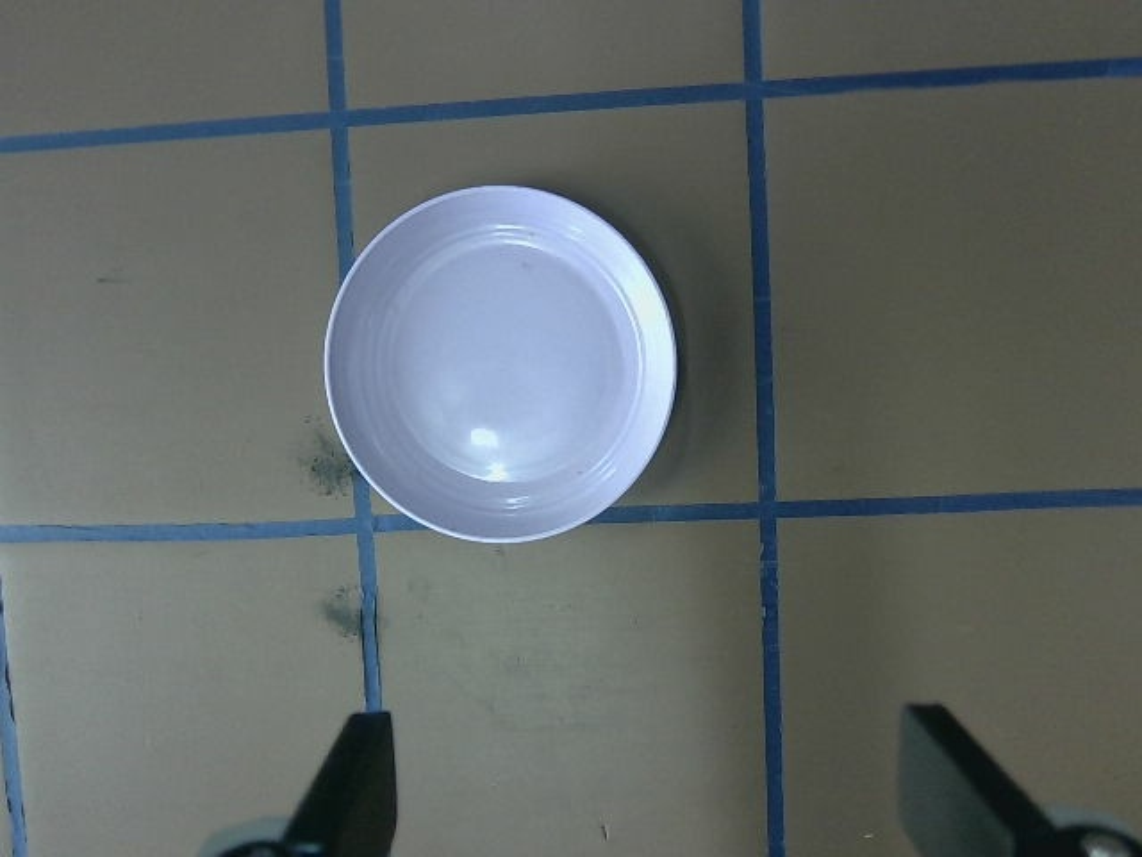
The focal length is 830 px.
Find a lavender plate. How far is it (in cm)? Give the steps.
Position in the image: (500, 361)
Edge pixels: (500, 186), (500, 543)
Size in pixels = 543 - 186 = 357 px
Actual size ~ 19.9 cm
Distance = focal length * actual size / size in pixels = 830 * 19.9 / 357 = 46.3 cm
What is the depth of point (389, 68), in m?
0.479
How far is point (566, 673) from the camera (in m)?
0.496
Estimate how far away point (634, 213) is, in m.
0.474
